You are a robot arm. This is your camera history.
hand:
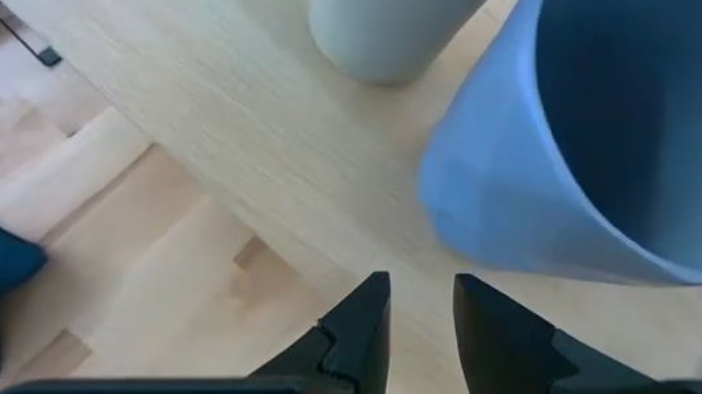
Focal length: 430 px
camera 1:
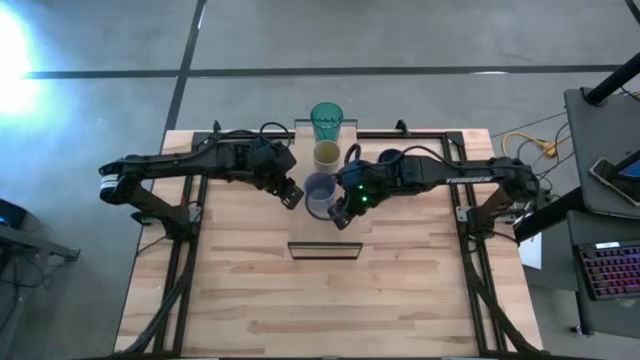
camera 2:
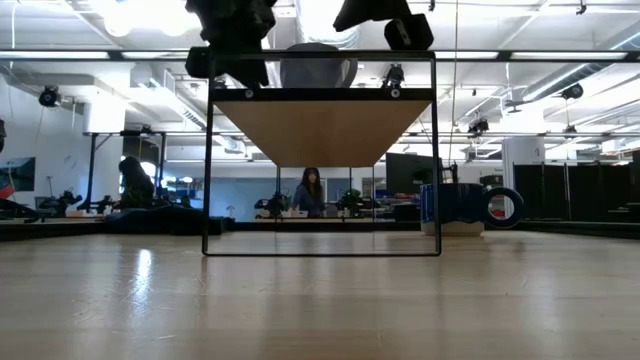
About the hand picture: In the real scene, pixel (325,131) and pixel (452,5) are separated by 0.070 m, point to point.
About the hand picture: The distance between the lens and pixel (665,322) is 0.185 m.
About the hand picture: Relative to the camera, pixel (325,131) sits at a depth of 0.177 m.
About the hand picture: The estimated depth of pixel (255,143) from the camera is 0.171 m.
